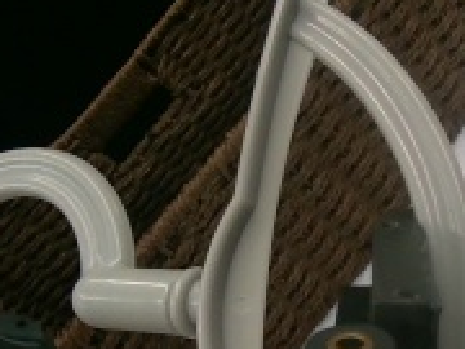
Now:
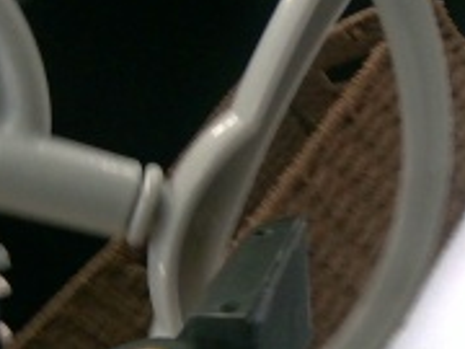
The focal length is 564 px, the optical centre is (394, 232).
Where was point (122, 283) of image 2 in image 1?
hidden
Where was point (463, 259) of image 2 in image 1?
hidden
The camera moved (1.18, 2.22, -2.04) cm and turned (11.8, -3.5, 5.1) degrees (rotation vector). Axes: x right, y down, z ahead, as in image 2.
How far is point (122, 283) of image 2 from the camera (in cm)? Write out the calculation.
In image 1: hidden, so can't triangulate
Estimated depth ≈ 48.0 cm
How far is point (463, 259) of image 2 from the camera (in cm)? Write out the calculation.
In image 1: hidden, so can't triangulate
Estimated depth ≈ 35.9 cm
